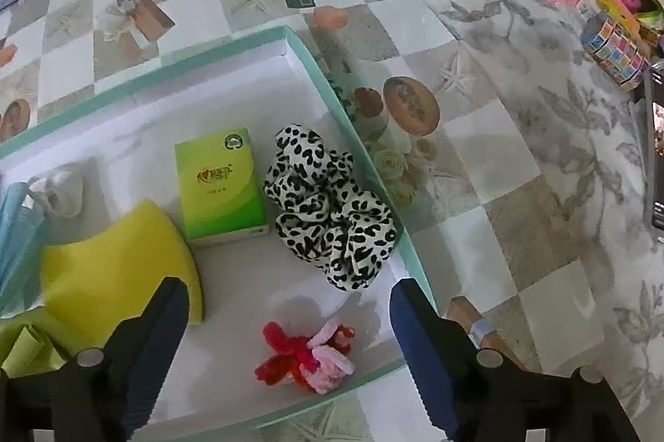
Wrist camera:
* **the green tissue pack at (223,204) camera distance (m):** 0.210
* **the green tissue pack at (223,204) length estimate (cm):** 6.6
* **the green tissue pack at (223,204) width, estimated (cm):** 4.6
